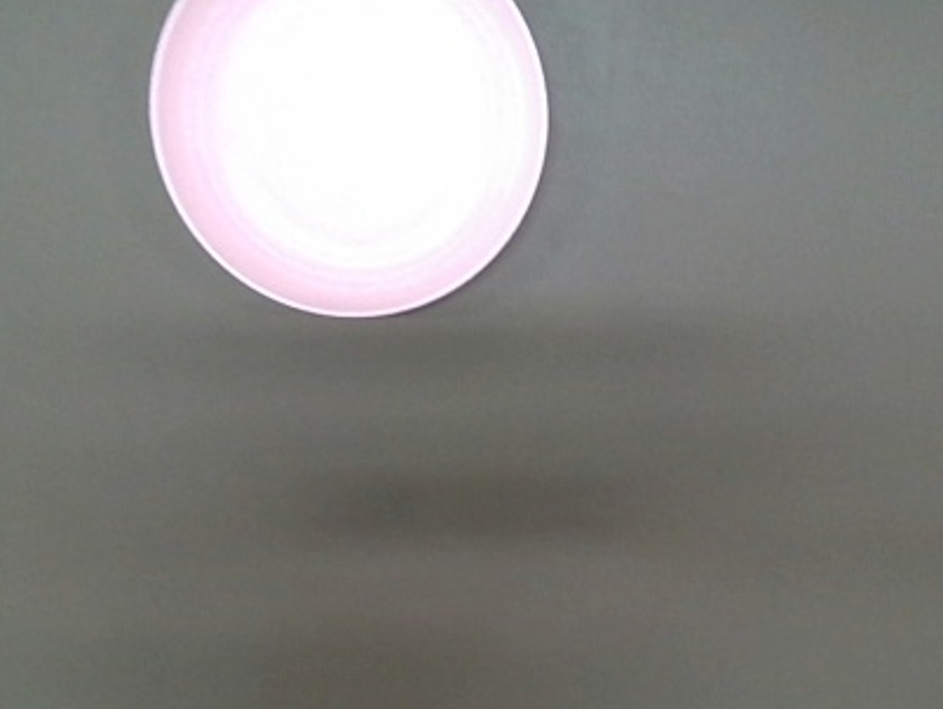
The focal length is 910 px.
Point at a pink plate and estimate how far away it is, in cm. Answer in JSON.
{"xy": [350, 92], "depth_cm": 46.3}
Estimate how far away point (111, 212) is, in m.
0.484
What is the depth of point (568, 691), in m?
0.555
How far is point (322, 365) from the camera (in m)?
0.505
